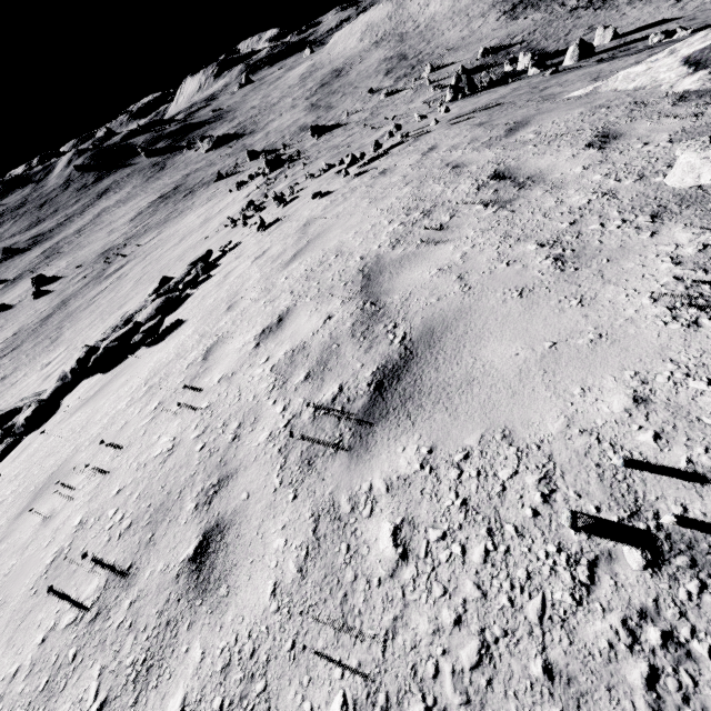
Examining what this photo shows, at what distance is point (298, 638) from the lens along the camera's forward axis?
140cm

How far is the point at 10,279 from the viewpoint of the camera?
166ft

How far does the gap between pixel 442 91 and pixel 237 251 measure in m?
35.8

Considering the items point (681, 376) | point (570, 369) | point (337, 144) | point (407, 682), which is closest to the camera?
point (407, 682)

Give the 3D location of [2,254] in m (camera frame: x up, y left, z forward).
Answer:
(18.42, 64.62, 65.12)

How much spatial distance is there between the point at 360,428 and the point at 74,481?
3.15 meters

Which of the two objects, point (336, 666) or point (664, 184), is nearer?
point (336, 666)

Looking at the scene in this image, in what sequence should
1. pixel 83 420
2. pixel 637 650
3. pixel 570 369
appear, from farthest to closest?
pixel 83 420 → pixel 570 369 → pixel 637 650

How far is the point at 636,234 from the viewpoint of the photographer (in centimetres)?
234

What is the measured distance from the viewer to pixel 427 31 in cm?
7081

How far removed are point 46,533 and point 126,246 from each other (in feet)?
139

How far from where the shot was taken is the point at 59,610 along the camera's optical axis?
2.11m

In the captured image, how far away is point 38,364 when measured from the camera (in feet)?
63.3

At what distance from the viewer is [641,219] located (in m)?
2.45

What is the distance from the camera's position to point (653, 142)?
3.33 metres

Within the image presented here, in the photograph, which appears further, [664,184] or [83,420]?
[83,420]

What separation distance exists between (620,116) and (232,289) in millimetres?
6047

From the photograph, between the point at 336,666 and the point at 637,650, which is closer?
the point at 637,650

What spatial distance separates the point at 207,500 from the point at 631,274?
2.90 m

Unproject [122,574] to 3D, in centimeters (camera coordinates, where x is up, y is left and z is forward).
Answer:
(-129, 137, 209)

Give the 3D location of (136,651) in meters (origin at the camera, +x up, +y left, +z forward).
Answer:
(-1.39, 1.03, 1.67)

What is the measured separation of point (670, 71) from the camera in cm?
483

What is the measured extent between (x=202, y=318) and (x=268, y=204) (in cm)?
1319
